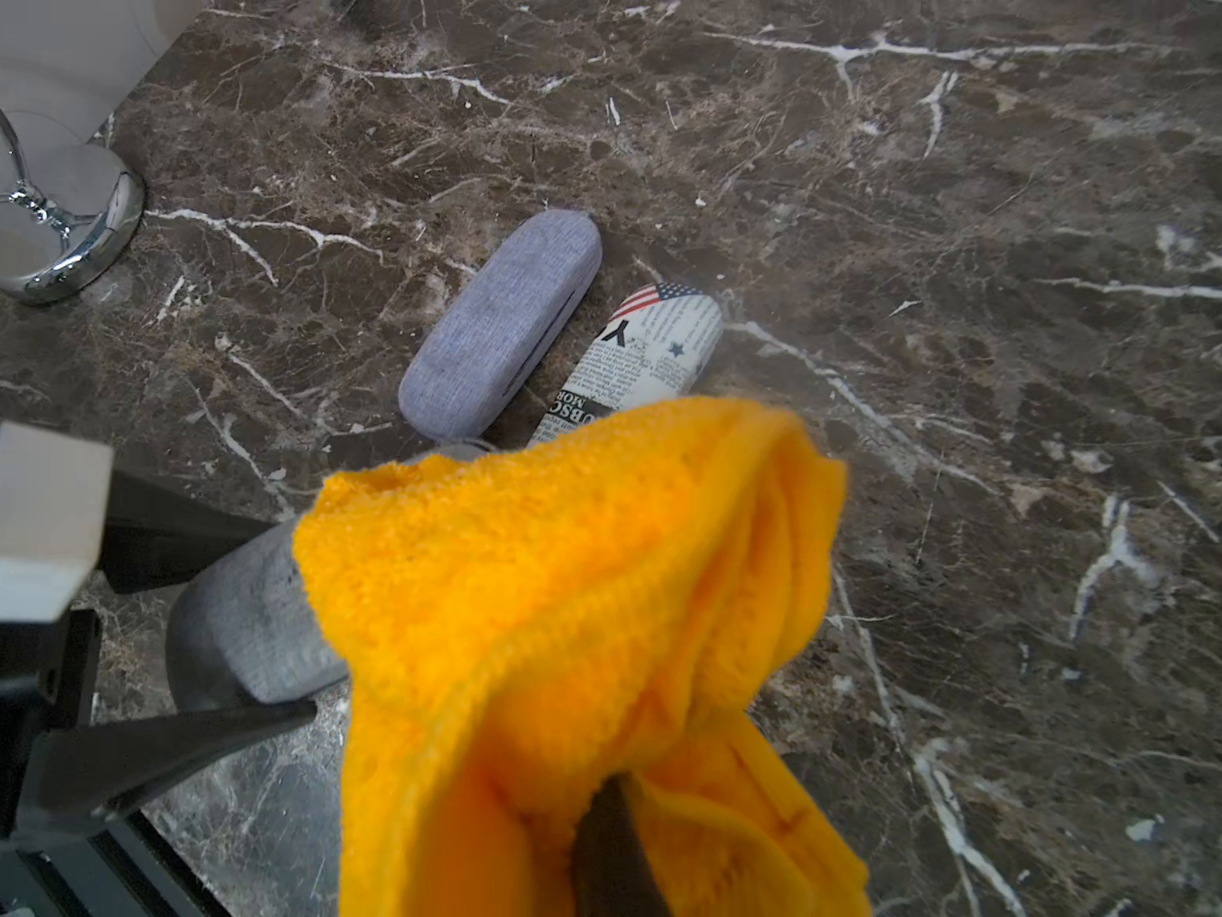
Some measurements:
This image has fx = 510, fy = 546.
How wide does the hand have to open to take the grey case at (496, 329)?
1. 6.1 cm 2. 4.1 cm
1
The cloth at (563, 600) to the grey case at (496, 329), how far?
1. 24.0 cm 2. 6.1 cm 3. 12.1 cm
1
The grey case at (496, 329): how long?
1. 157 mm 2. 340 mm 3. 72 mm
1
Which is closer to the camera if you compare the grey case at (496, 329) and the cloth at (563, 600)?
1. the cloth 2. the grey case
1
